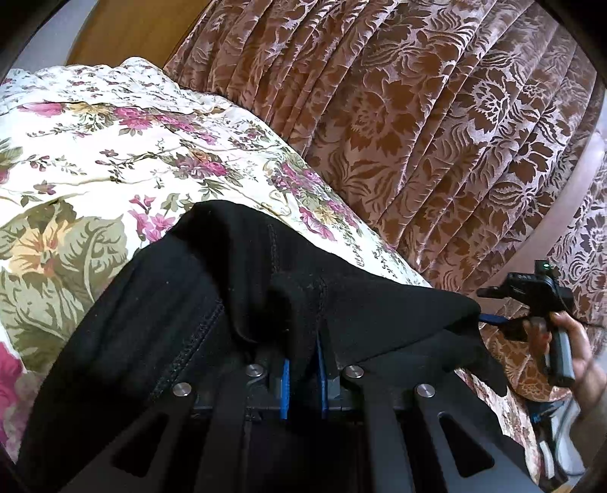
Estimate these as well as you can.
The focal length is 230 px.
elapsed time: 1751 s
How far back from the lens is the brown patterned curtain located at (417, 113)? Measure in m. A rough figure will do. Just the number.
0.34
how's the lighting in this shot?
bright on the bedding, darker up front
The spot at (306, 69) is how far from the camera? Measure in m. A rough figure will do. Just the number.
0.36
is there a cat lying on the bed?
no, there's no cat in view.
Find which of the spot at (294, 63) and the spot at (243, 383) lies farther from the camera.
spot at (294, 63)
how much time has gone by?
1751 s
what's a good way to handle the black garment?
grip a fold and lift gently
